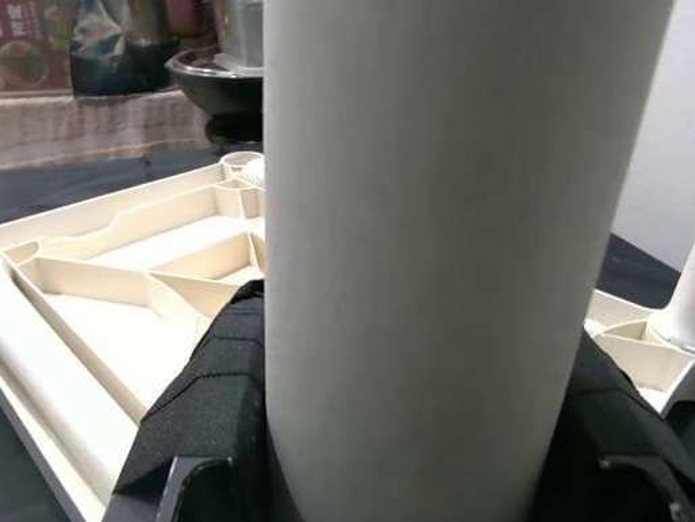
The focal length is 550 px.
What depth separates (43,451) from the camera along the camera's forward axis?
25.7cm

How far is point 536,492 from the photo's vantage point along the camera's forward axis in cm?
6.9

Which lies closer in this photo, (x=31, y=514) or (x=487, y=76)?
(x=487, y=76)

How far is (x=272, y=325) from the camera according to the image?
0.061 m

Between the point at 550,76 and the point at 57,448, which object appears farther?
the point at 57,448

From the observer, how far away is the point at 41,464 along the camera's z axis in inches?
10.74

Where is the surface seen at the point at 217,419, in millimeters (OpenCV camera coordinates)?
(-15, 18, 62)

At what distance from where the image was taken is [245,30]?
2.685 ft

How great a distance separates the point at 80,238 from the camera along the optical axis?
0.469m

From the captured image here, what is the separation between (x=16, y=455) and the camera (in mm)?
303

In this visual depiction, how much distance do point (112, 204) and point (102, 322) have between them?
0.614ft

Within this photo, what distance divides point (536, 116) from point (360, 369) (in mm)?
30

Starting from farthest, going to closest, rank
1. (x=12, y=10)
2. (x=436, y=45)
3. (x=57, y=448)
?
1. (x=12, y=10)
2. (x=57, y=448)
3. (x=436, y=45)

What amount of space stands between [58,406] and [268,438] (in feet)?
0.853

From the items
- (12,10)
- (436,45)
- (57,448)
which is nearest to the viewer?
(436,45)

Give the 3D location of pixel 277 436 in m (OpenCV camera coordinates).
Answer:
(-0.008, 0.020, 0.064)

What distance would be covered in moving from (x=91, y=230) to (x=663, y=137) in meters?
0.546

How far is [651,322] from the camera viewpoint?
37.8cm

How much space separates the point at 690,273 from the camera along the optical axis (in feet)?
1.230

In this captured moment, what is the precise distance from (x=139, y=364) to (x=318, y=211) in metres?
0.311

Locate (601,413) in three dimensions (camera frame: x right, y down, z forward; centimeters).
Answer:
(2.9, 1.8, 6.5)

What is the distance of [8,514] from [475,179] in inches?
12.41

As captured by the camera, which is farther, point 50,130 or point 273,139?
point 50,130
